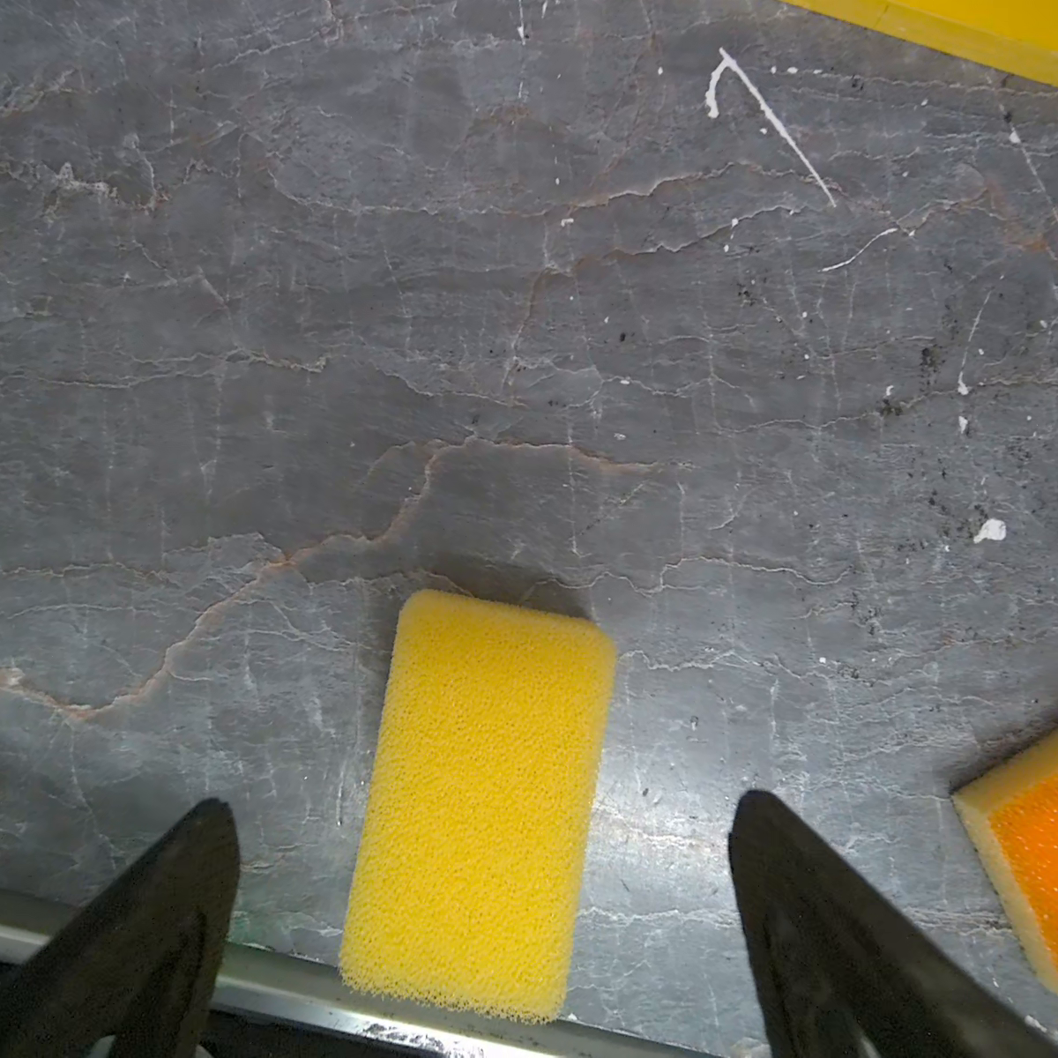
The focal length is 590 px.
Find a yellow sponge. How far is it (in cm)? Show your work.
Pixel: (465, 883)
Edge pixels: (370, 786), (587, 824)
Size in the image = sqrt((587 - 370)**2 + (824 - 786)**2) = 220 px
Actual size ~ 6.8 cm
Distance = focal length * actual size / size in the image = 590 * 6.8 / 220 = 18.2 cm
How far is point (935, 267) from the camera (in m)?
0.224
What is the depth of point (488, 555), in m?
0.211
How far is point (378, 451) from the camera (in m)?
0.212
